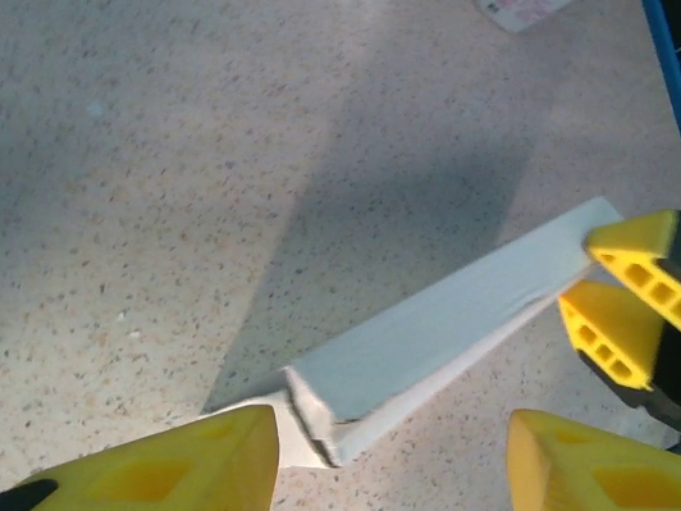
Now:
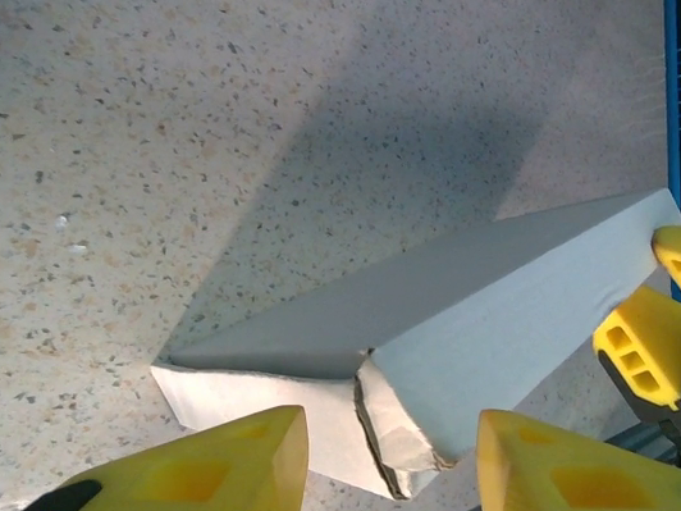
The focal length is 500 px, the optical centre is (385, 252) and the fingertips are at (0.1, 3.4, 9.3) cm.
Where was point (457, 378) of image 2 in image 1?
[360, 373]
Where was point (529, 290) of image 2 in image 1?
[433, 303]
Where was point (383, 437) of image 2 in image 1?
[311, 419]
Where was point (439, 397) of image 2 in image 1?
[343, 387]
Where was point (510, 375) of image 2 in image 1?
[409, 363]
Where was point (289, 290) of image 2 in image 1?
[304, 342]
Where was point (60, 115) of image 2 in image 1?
[111, 243]
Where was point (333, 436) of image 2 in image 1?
[286, 429]
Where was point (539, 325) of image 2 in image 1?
[443, 329]
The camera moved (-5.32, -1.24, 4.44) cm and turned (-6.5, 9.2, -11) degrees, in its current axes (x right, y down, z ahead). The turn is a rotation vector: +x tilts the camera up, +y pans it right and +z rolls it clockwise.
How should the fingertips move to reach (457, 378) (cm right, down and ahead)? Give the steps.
In image 1: (360, 373)
Lens distortion: small
With the camera's turn undone = (360, 373) rotated by (6.5, -9.2, 11) degrees = (262, 302)
Shift in x = 262 - 457 = -195 px
Pixels from centre = 262 - 385 = -123 px
Depth = (focal length × move right - pixels from centre × move ahead) / shift = (500 × (-5.32) - (-123) × 4.44) / (-195) = (-2660 - (-546.12)) / (-195) = -2113.88 / (-195) = 10.8 cm
Right of the camera = (x - centre x) × depth / focal length = (457 - 385) × 10.8 / 500 = 1.6 cm
Down from the camera = (y - centre y) × depth / focal length = (378 - 252) × 10.8 / 500 = 2.7 cm
Offset = (right, down, depth) - fingertips = (1.6, 2.7, 10.8) - (0.1, 3.4, 9.3) = (1.5, -0.7, 1.5) cm
Would the fingertips close on that exact spot? no
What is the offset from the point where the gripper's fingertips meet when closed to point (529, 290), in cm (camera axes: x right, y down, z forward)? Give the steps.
In image 1: (433, 303)
Lens distortion: small
With the camera's turn undone = (433, 303) rotated by (6.5, -9.2, 11) degrees = (348, 247)
Shift in x = 348 - 529 = -181 px
Pixels from centre = 348 - 385 = -37 px
Depth = (focal length × move right - pixels from centre × move ahead) / shift = (500 × (-5.32) - (-37) × 4.44) / (-181) = (-2660 - (-164.28)) / (-181) = -2495.72 / (-181) = 13.8 cm
Right of the camera = (x - centre x) × depth / focal length = (529 - 385) × 13.8 / 500 = 4.0 cm
Down from the camera = (y - centre y) × depth / focal length = (290 - 252) × 13.8 / 500 = 1.0 cm
Offset = (right, down, depth) - fingertips = (4.0, 1.0, 13.8) - (0.1, 3.4, 9.3) = (3.9, -2.4, 4.5) cm
Would the fingertips close on that exact spot? no
